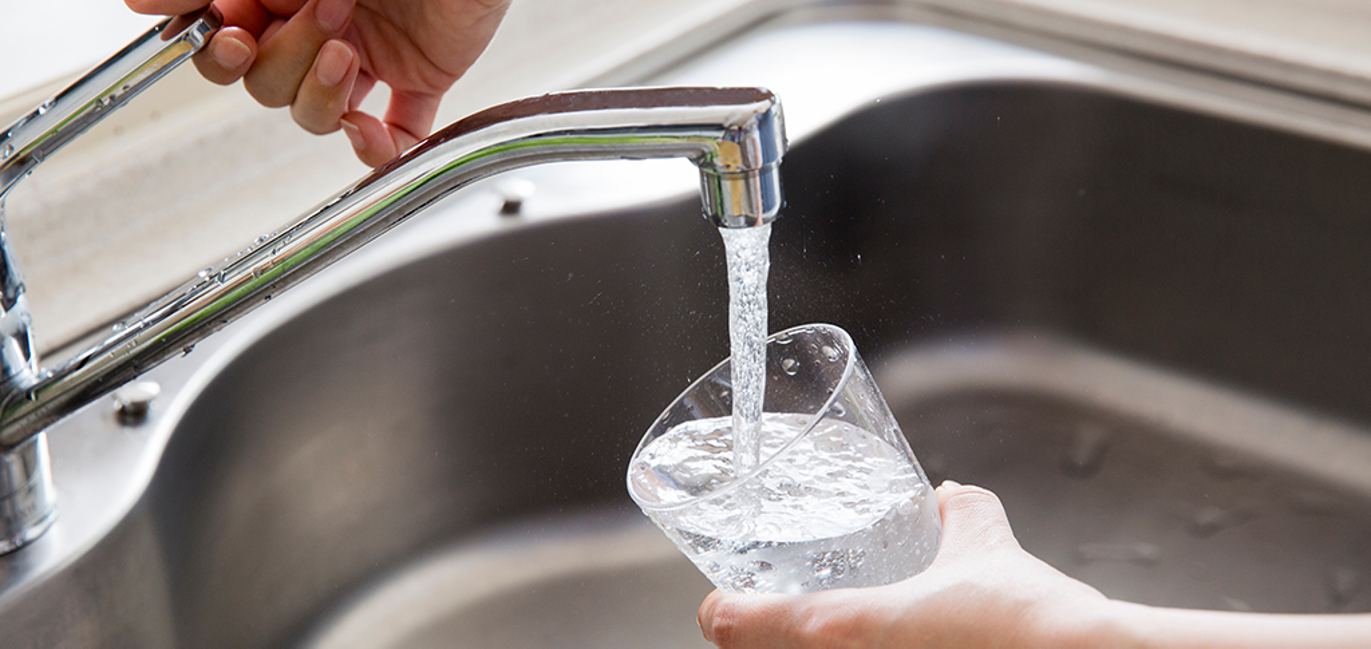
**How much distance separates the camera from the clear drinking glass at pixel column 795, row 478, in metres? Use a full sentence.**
The z-distance from the camera to the clear drinking glass at pixel column 795, row 478 is 0.544 m.

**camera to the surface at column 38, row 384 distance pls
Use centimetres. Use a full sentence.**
The surface at column 38, row 384 lies at roughly 62.0 cm from the camera.

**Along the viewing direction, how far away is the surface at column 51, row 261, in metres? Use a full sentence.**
The surface at column 51, row 261 is at a depth of 0.797 m.

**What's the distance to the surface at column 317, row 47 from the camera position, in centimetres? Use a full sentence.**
The surface at column 317, row 47 appears at a camera distance of 68.3 cm.

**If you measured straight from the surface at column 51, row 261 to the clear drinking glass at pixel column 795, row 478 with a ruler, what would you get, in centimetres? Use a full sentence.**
The surface at column 51, row 261 and the clear drinking glass at pixel column 795, row 478 are 39.8 cm apart.

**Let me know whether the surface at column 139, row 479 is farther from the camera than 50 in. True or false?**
false

